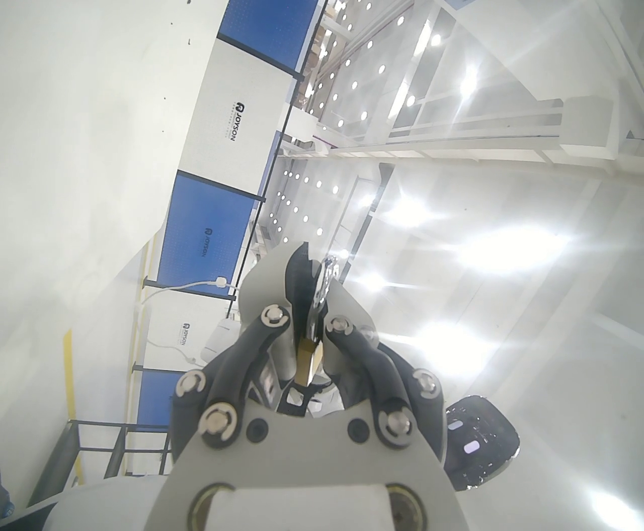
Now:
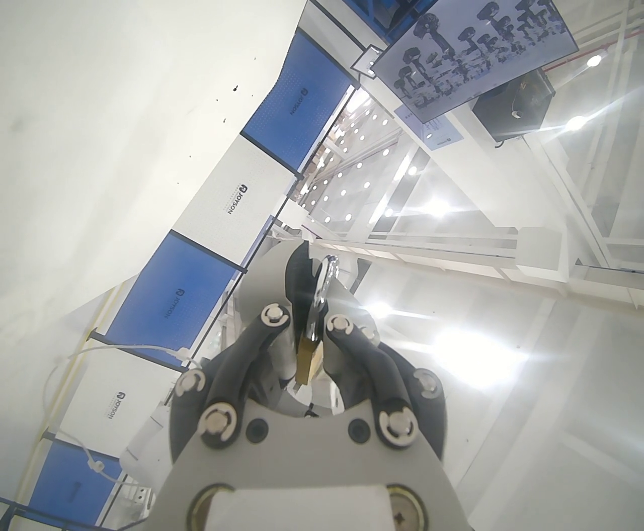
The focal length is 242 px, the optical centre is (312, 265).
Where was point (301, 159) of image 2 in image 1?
[297, 54]
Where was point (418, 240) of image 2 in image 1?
[447, 129]
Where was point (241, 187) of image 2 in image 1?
[237, 106]
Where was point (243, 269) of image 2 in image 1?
[261, 198]
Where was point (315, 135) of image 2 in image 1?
[309, 17]
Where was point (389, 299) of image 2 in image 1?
[417, 202]
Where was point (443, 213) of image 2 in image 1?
[475, 91]
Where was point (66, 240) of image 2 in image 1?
[80, 227]
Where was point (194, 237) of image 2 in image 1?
[205, 173]
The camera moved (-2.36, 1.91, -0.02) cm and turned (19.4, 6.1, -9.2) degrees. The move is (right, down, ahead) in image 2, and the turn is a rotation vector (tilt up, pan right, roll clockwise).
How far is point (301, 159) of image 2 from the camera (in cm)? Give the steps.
Same point in image 1: (297, 54)
Lens distortion: too large to triangulate
Depth ≈ 298.4 cm
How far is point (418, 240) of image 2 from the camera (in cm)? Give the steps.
Same point in image 1: (447, 129)
Lens distortion: small
Corrected for the turn = (447, 129) rotated by (-19.4, -6.1, 9.2) degrees = (414, 243)
Parallax in x = 414 - 418 = -4 px, too small to triangulate
Depth ≈ 518.8 cm
